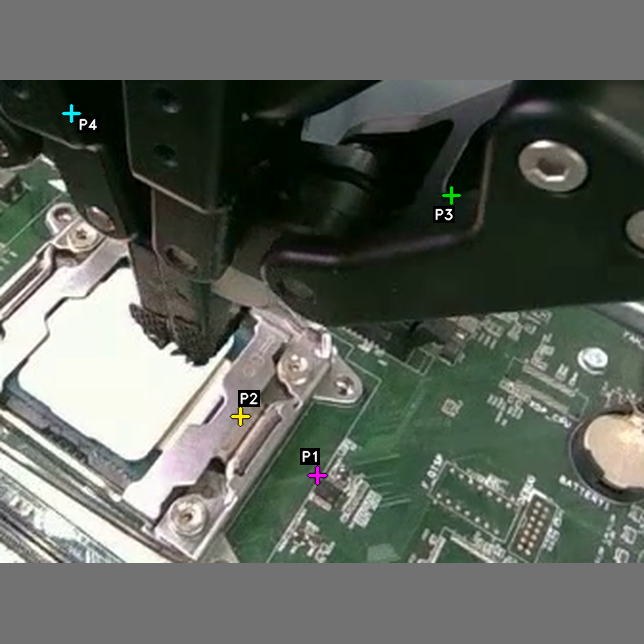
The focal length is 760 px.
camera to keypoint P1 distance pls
roughly 18.6 centimetres

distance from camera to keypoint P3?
roughly 9.1 centimetres

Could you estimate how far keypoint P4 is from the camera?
roughly 9.1 centimetres

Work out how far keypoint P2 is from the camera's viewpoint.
roughly 18.3 centimetres

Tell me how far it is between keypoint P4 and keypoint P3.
roughly 4.8 centimetres

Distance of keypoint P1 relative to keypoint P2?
roughly 2.3 centimetres

